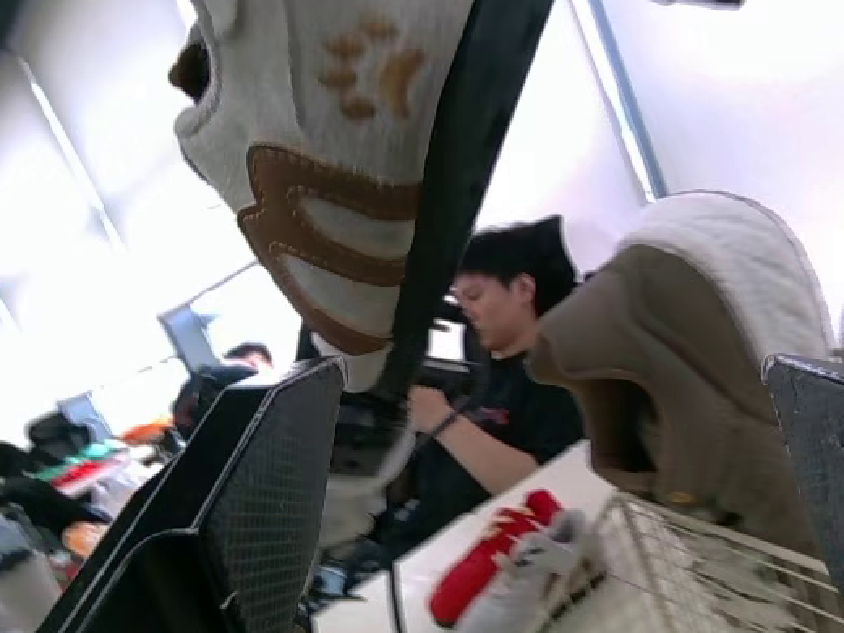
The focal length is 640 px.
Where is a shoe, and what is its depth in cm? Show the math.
Position in the image: (467, 578)
Endpoints: (433, 615), (548, 492)
Span in pixels = sqrt((548 - 433)^2 + (615 - 492)^2) = 168 px
Real span: about 16.1 cm
Distance = focal length * real span / span in pixels = 640 * 16.1 / 168 = 61.3 cm
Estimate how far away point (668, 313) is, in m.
0.263
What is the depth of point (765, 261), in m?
0.266
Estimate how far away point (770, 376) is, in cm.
10.7
